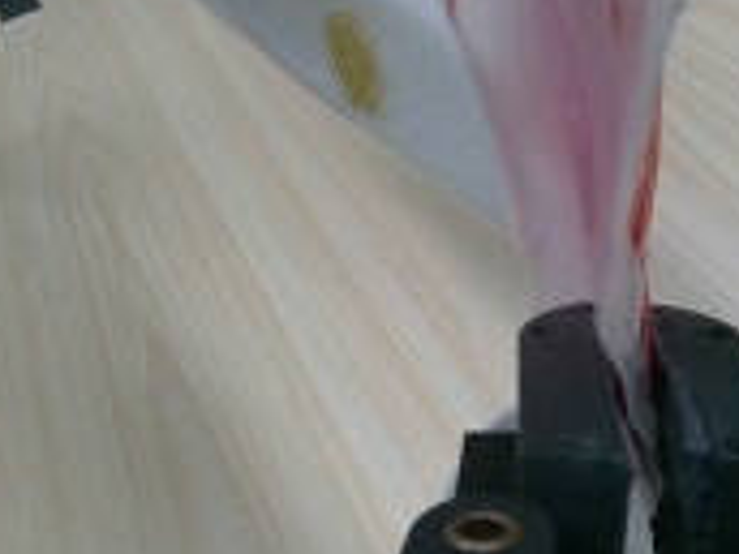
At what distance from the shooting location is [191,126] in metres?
0.405

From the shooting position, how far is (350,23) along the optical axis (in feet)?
0.471

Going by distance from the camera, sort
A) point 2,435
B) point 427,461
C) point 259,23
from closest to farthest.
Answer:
1. point 259,23
2. point 427,461
3. point 2,435

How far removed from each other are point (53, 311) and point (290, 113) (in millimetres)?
119

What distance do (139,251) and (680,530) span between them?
0.981 feet

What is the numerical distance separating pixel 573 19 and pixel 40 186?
34.8 cm

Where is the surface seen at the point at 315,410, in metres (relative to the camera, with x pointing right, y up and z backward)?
(-0.014, -0.039, -0.280)

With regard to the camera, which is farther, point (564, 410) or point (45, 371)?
point (45, 371)

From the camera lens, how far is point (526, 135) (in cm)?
10.3

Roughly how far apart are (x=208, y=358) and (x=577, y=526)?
241 millimetres

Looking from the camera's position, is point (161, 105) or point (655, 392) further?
point (161, 105)

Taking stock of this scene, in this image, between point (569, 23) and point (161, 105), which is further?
point (161, 105)

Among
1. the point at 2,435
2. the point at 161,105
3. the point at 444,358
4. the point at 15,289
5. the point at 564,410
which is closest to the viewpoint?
the point at 564,410

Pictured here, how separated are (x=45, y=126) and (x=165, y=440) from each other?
7.97 inches

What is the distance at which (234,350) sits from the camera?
1.007 ft

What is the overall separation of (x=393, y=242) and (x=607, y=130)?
0.233 meters

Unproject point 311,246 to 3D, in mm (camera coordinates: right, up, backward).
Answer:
(-18, 10, -331)

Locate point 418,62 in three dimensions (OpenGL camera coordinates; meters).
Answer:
(0.008, 0.031, -0.138)

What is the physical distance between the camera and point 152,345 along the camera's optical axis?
0.319m

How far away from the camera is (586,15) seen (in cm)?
8.6

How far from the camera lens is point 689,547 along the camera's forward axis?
0.075 meters

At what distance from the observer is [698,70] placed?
342 mm

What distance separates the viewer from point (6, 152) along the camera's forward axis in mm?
430
